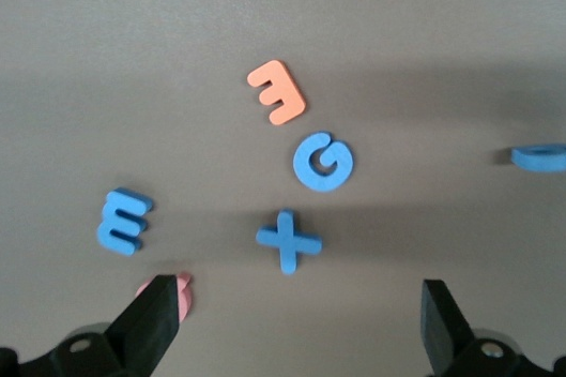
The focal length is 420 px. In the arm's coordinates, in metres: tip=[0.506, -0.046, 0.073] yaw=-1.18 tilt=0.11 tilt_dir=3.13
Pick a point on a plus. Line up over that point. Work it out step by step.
Plus: at (288, 240)
Going straight down, the gripper lands at: (315, 221)
Offset right in the picture ≈ -0.016 m
Offset up in the picture ≈ -0.009 m
Picture right, in the arm's axes = (cos(yaw), sin(yaw)) = (cos(-1.18), sin(-1.18)) = (0.381, -0.925)
Picture up, in the arm's axes = (-sin(yaw), cos(yaw)) = (0.925, 0.381)
Move = offset right × picture right + offset up × picture up = -0.016 × (0.381, -0.925) + (-0.009) × (0.925, 0.381) = (-0.014, 0.011) m
New position = tip + move = (0.506, -0.046) + (-0.014, 0.011) = (0.492, -0.035) m
Length of the move = √((-0.014)² + 0.011²) = 0.018 m
Lined up to begin with (within 0.02 m)? 0.018 < 0.02, so yes
